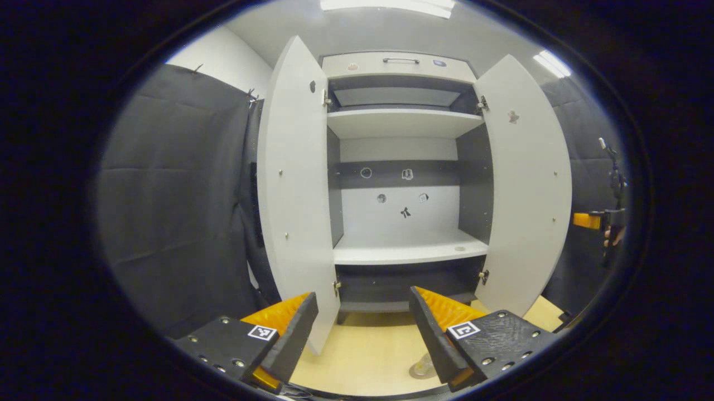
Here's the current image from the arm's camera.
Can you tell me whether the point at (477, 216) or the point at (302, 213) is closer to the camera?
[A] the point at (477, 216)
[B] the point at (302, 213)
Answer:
B
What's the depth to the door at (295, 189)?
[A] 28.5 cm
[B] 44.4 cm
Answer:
A
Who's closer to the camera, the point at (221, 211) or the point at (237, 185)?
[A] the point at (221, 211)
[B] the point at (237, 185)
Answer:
A
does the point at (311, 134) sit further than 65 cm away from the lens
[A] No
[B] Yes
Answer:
A
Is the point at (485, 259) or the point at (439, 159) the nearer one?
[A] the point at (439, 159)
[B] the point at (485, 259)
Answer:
B
